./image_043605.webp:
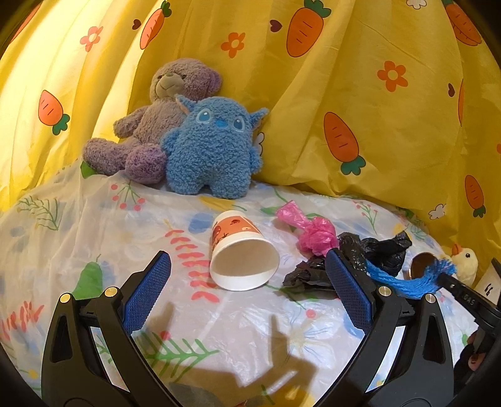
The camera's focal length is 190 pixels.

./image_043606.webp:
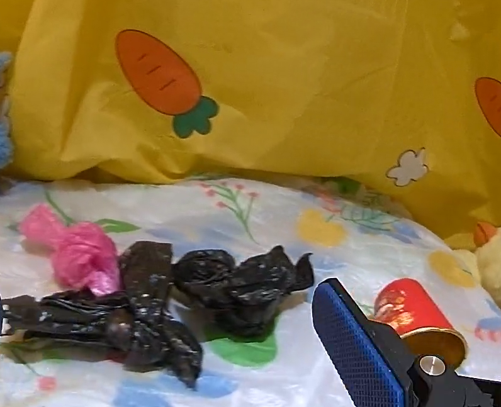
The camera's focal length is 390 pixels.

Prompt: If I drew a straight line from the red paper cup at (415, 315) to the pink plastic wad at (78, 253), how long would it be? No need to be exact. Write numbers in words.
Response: two hundred sixty-one millimetres

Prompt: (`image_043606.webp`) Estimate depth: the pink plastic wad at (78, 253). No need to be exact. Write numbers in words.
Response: two hundred sixty-eight millimetres

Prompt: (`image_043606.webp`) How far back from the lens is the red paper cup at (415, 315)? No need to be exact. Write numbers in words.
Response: two hundred sixty-four millimetres

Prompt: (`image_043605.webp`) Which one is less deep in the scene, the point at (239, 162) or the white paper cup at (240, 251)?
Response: the white paper cup at (240, 251)

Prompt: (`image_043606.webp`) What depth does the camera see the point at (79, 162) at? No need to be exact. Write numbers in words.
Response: four hundred five millimetres

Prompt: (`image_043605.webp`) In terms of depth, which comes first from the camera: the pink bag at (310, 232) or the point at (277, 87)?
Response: the pink bag at (310, 232)

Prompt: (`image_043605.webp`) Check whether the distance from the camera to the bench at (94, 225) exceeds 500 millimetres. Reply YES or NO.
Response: NO

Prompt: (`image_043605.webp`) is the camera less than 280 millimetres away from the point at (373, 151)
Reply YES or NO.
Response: NO

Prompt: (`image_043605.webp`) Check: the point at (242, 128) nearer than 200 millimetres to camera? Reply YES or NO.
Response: NO

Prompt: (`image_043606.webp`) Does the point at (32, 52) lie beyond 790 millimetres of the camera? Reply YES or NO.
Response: NO

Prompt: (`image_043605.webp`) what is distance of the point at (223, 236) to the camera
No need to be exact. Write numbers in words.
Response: one hundred eighty-six millimetres

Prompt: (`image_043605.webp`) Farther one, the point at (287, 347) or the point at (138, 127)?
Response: the point at (138, 127)

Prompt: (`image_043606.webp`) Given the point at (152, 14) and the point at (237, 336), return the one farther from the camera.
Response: the point at (152, 14)

